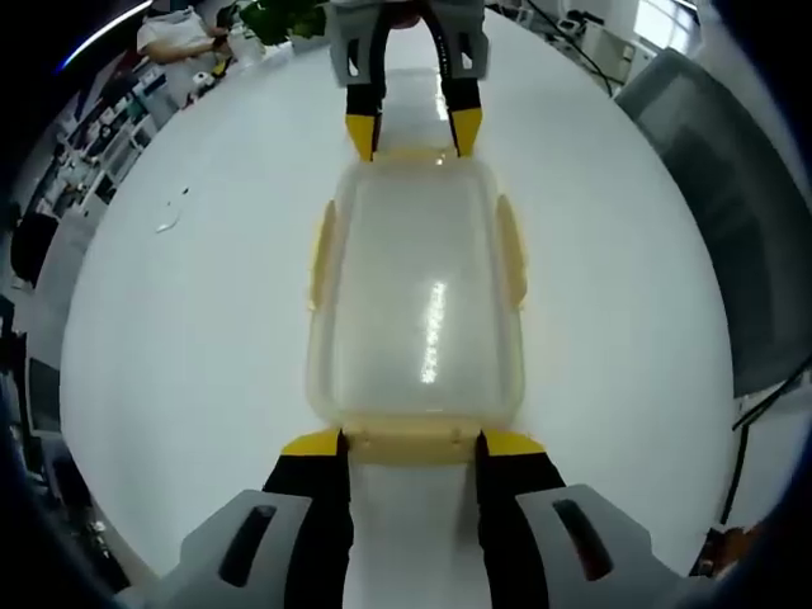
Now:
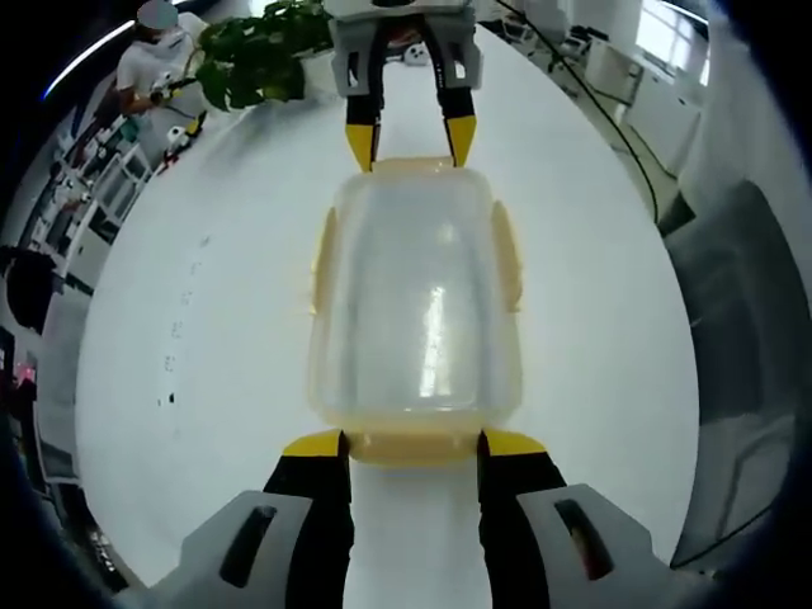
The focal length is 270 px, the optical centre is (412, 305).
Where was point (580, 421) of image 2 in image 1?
[553, 142]
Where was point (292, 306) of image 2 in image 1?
[319, 103]
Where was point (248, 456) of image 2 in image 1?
[251, 185]
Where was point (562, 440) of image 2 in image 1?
[540, 148]
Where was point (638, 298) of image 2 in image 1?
[588, 109]
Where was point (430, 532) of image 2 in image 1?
[425, 195]
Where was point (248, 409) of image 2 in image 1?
[265, 156]
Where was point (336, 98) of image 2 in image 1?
hidden
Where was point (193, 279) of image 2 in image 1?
[229, 124]
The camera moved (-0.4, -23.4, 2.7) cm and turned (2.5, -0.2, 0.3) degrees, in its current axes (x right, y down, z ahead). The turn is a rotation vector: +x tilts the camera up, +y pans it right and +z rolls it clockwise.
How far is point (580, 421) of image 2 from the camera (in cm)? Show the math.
Match in image 1: (553, 142)
Lens distortion: too large to triangulate
Depth by eye ≈ 16.9 cm
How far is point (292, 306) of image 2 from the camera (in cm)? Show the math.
Match in image 1: (319, 103)
Lens distortion: too large to triangulate
Depth by eye ≈ 22.9 cm
